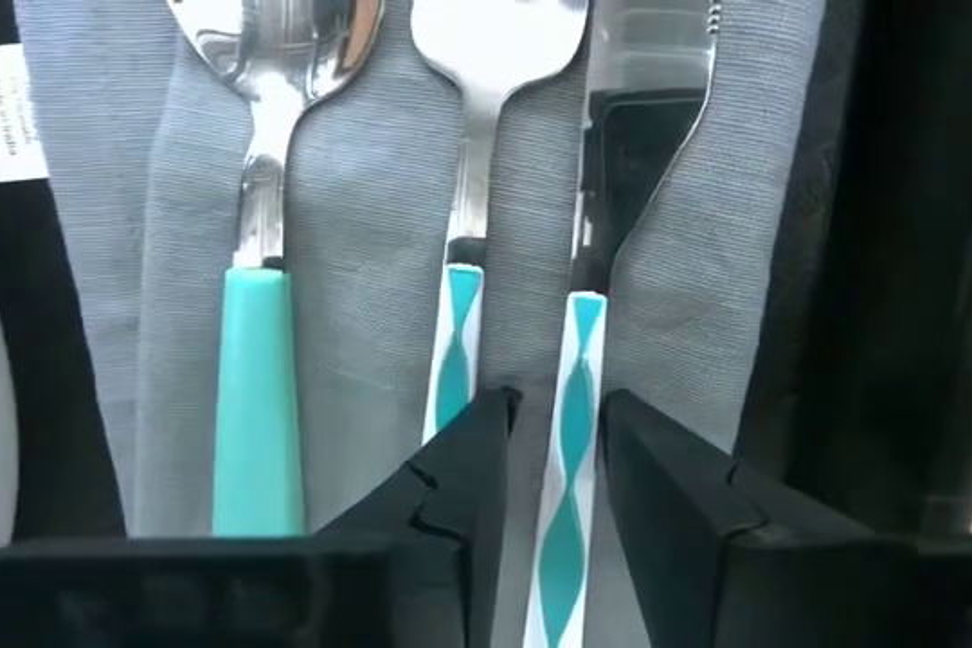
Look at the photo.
The planar move that aligns the end effector with the grey napkin @ [110, 270] is 9 cm to the left and 3 cm up.
The end effector points straight at the knife @ [591, 270] after shifting 0 cm to the right and 3 cm up.
